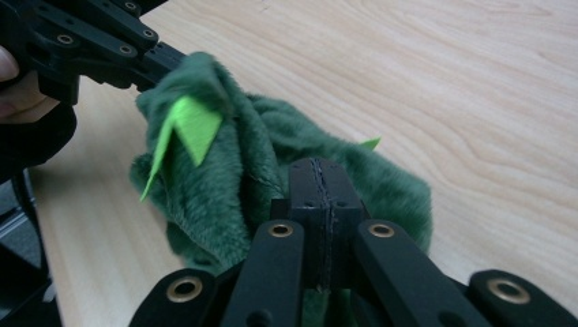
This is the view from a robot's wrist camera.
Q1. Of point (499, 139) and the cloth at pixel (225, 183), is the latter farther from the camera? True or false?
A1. false

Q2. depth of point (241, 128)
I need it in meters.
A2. It's 0.12 meters away.

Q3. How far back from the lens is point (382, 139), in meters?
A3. About 0.20 meters from the camera.

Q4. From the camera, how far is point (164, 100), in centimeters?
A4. I'd say 11 centimeters.

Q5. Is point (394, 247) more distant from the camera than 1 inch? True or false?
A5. true

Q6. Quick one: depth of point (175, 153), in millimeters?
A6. Point (175, 153) sits about 110 millimeters away.

